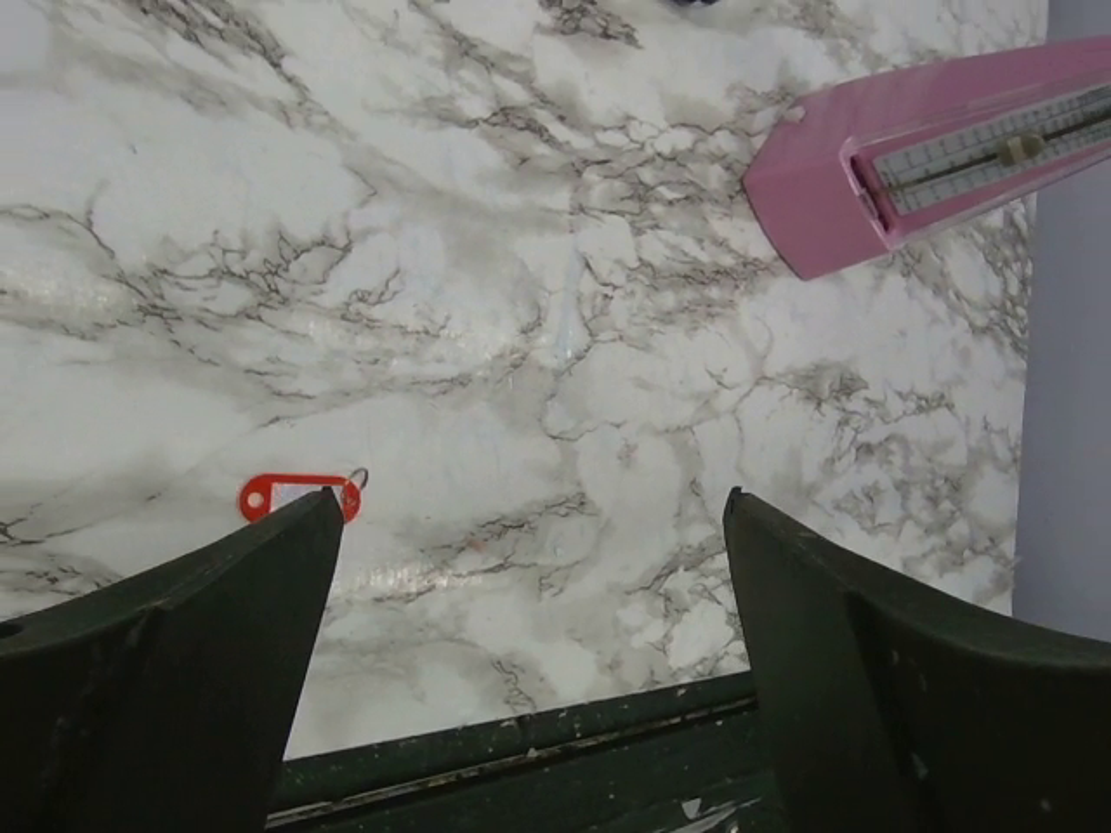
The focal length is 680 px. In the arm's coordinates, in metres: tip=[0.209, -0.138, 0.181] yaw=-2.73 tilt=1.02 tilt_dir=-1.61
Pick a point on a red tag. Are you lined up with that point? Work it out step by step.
Red tag: at (268, 493)
Spot straight below the gripper: (310, 468)
Offset right in the image ≈ -0.017 m
Offset up in the image ≈ -0.010 m
Image right, in the arm's axes = (cos(yaw), sin(yaw)) = (cos(-2.73), sin(-2.73)) = (-0.916, -0.400)
Image up, in the arm's axes = (-sin(yaw), cos(yaw)) = (0.400, -0.916)
Move = offset right × image right + offset up × image up = -0.017 × (-0.916, -0.400) + (-0.010) × (0.400, -0.916) = (0.012, 0.016) m
Target = tip + move = (0.209, -0.138) + (0.012, 0.016) = (0.221, -0.122) m
Length of the move = √(0.012² + 0.016²) = 0.02000 m
Lined up (within 0.02 m)? 0.02000 ≥ 0.02, so no
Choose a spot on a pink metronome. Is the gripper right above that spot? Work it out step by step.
Pink metronome: at (880, 160)
Spot straight below the gripper: (310, 468)
Offset right in the image ≈ 0.301 m
Offset up in the image ≈ 0.173 m
Image right, in the arm's axes = (cos(yaw), sin(yaw)) = (cos(-2.73), sin(-2.73)) = (-0.916, -0.400)
Image up, in the arm's axes = (-sin(yaw), cos(yaw)) = (0.400, -0.916)
Move = offset right × image right + offset up × image up = 0.301 × (-0.916, -0.400) + 0.173 × (0.400, -0.916) = (-0.207, -0.279) m
Target = tip + move = (0.209, -0.138) + (-0.207, -0.279) = (0.002, -0.417) m
Length of the move = √((-0.207)² + (-0.279)²) = 0.347 m
Lined up (within 0.02 m)? 0.347 ≥ 0.02, so no
